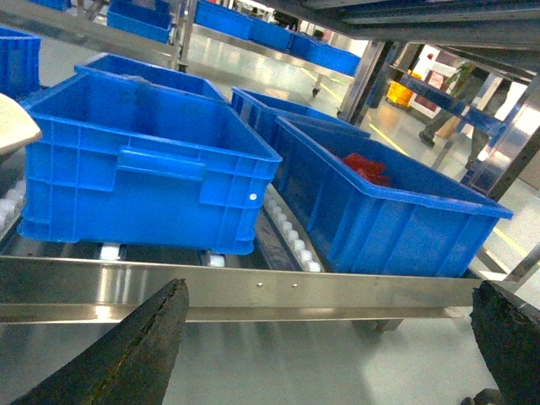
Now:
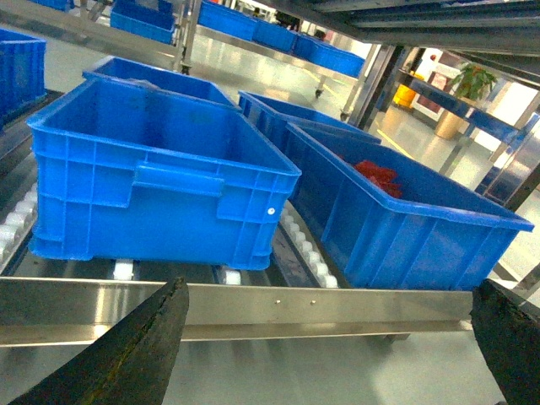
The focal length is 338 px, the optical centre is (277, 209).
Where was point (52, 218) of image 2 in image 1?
[40, 201]
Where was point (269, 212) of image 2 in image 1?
[251, 197]
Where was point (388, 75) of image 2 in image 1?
[378, 71]
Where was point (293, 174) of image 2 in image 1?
[272, 160]
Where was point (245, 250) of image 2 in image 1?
[228, 235]
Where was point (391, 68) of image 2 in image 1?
[381, 64]
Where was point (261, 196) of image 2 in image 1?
[243, 181]
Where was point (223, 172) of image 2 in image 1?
[204, 157]
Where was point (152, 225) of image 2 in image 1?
[137, 209]
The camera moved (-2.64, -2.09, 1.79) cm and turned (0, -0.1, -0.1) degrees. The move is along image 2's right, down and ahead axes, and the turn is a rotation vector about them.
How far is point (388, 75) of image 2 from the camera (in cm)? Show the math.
In image 1: (378, 71)
Lens distortion: small
Without the rotation = (378, 71) rotated by (0, 0.1, 0.1) degrees = (379, 71)
Disparity in x = 379 − 388 = -9 px, too small to triangulate
Depth ≈ 117.2 cm
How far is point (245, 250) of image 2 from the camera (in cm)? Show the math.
In image 1: (228, 235)
Lens distortion: small
Without the rotation = (228, 235) rotated by (0, 0.1, 0.1) degrees = (229, 235)
Disparity in x = 229 − 245 = -16 px
Pixels from centre = 229 − 277 = -48 px
Depth = (focal length × move right − pixels from centre × move ahead) ÷ disparity = (338 × (-2.64) − (-48) × 1.79) ÷ (-16) = (-892.32 − (-85.92)) ÷ (-16) = -806.4 ÷ (-16) = 50.4 cm
